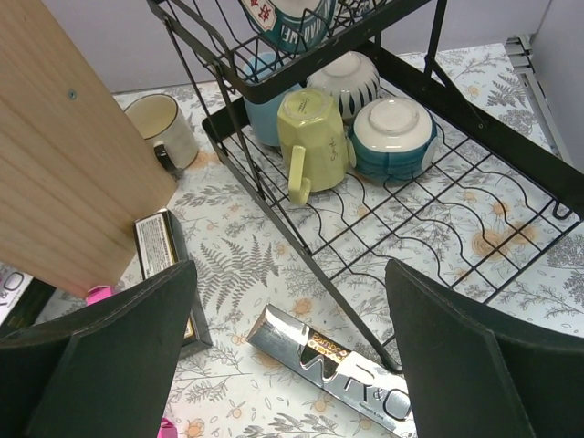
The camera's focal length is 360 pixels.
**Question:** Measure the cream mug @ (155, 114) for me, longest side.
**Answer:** 115 mm

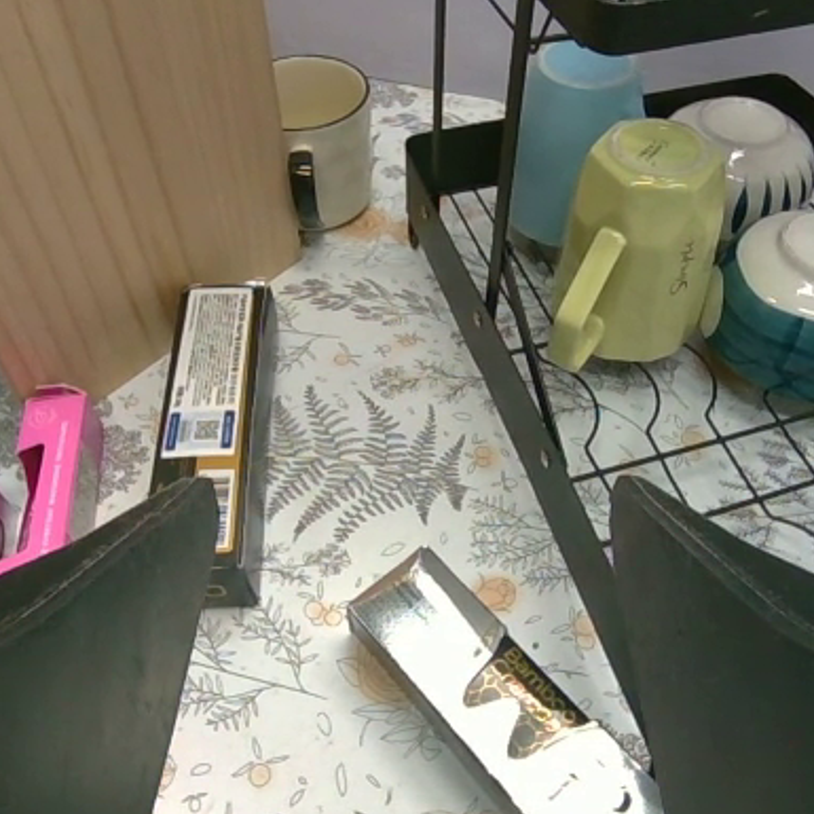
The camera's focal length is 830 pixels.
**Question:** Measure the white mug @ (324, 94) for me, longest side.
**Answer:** 111 mm

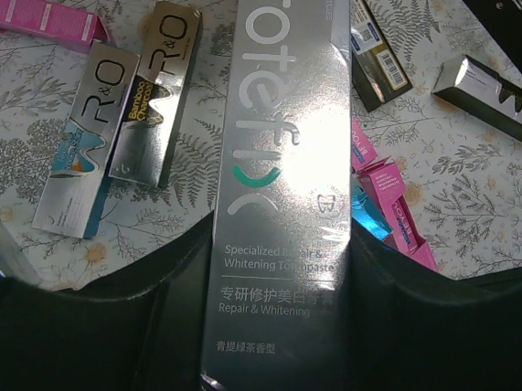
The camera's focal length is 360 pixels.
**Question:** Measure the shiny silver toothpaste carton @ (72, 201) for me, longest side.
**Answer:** 183 mm

